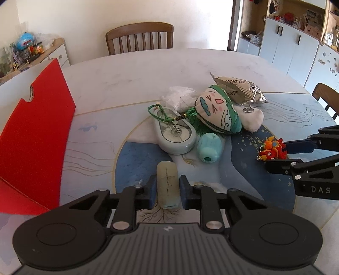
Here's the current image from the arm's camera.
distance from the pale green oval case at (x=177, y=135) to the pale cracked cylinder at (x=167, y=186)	0.073 meters
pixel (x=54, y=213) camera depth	0.058 meters
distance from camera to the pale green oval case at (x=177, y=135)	0.195 meters
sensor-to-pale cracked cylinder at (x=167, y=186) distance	0.142 meters
